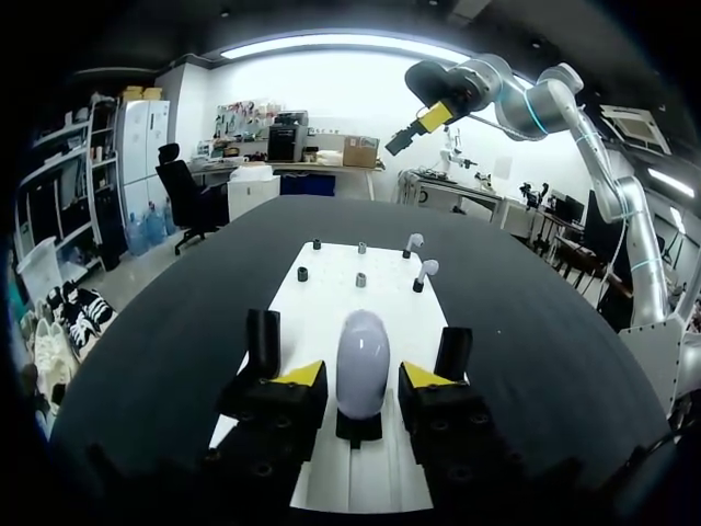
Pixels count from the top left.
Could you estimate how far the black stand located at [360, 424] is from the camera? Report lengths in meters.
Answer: 0.091
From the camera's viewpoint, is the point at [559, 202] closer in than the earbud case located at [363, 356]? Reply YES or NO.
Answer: NO.
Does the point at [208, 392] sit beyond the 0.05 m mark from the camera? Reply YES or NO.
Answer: YES.
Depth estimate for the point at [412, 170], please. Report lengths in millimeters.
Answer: 2349
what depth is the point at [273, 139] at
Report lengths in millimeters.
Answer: 2146
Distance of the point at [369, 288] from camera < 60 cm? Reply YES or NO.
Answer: YES.
